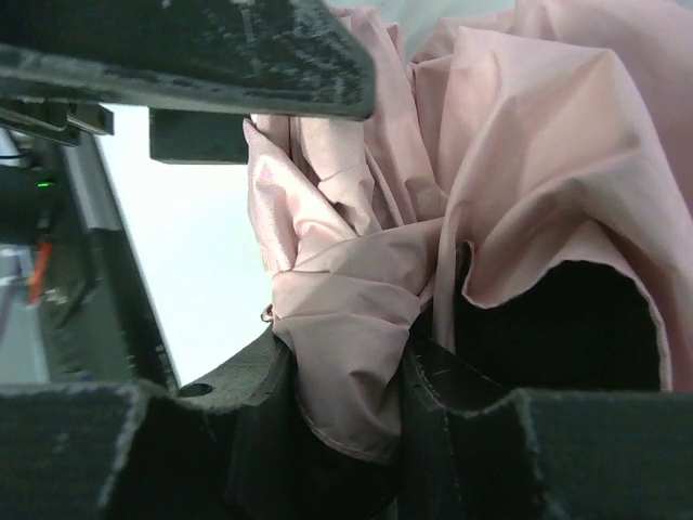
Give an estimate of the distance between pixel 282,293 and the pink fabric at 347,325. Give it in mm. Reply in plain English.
Pixel 282,293 and the pink fabric at 347,325 are 22 mm apart.
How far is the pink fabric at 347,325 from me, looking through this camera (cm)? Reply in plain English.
The distance from the camera to the pink fabric at 347,325 is 10.7 cm.
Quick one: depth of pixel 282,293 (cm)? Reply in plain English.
The estimated depth of pixel 282,293 from the camera is 11.6 cm.
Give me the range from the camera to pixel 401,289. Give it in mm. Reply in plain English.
Pixel 401,289 appears at a camera distance of 113 mm.
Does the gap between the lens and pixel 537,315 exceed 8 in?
nope
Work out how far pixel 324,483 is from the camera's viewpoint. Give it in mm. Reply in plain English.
Seen from the camera, pixel 324,483 lies at a depth of 110 mm.
